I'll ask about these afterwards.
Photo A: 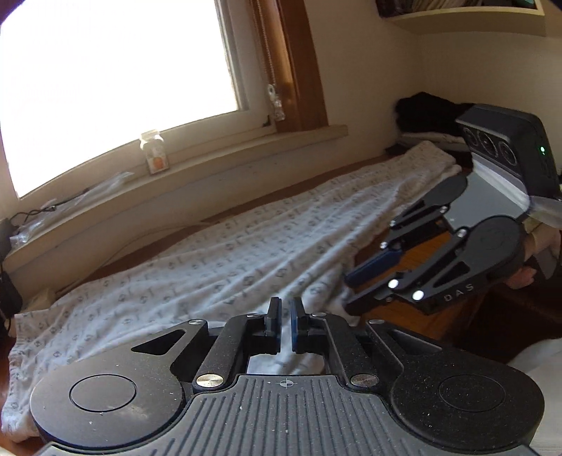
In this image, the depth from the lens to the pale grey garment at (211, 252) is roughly 339 mm.
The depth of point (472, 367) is 55 mm.
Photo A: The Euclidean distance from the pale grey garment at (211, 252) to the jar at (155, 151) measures 237 mm.
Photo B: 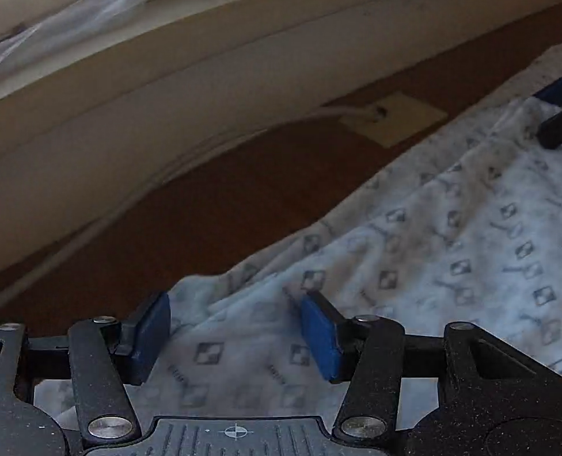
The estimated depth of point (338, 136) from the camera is 302 mm.
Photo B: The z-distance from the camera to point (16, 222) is 234 mm.
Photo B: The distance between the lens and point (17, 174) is 223 mm.
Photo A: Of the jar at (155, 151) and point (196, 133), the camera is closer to the jar at (155, 151).
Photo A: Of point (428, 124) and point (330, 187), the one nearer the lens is point (330, 187).
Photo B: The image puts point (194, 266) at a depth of 227 mm.
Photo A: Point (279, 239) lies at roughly 344 mm from the camera.
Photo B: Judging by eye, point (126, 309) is 209 mm from the camera.
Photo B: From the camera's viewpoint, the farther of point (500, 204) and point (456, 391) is point (500, 204).
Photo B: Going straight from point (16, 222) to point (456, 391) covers 257 mm.
